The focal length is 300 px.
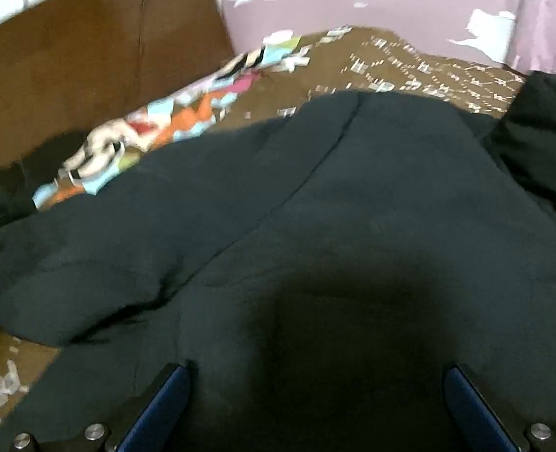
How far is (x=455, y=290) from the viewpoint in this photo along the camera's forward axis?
0.108 meters

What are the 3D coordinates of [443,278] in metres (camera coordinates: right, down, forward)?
(0.069, 0.020, 0.112)

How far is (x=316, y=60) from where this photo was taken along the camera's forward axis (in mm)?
543

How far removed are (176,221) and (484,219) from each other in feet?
0.520

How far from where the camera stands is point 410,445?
0.074 m

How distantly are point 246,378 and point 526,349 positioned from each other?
11.5 centimetres

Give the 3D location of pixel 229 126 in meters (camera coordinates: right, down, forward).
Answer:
(-0.063, -0.125, 0.364)

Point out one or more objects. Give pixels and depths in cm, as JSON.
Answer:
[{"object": "patterned bed", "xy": [421, 69], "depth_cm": 48.3}, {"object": "dark coat", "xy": [346, 213], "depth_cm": 14.1}, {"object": "black coat", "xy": [372, 193], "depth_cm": 14.8}]

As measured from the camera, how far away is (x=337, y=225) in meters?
0.137

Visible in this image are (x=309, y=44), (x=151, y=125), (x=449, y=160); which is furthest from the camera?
(x=309, y=44)

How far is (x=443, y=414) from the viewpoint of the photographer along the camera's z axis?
0.080 metres

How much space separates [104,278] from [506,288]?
0.188 meters

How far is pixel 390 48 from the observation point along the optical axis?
508mm

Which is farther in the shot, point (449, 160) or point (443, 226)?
point (449, 160)

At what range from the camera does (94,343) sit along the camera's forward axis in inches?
4.84

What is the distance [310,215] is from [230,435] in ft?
0.331

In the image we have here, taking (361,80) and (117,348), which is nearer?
(117,348)

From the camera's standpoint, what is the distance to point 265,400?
0.093 meters
